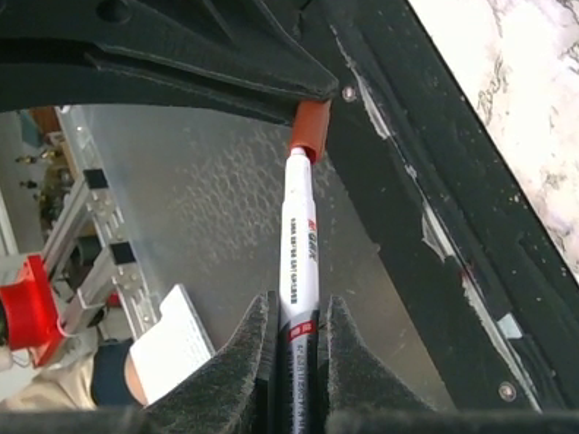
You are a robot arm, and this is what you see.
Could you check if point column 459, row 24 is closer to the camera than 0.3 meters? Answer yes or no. no
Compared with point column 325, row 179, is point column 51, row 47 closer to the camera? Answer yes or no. yes
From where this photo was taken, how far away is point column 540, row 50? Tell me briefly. Point column 540, row 50 has a depth from the camera of 0.321 meters.
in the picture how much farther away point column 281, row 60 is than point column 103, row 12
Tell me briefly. Depth-wise, point column 281, row 60 exceeds point column 103, row 12 by 0.032 meters.
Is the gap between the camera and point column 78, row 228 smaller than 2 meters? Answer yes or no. yes
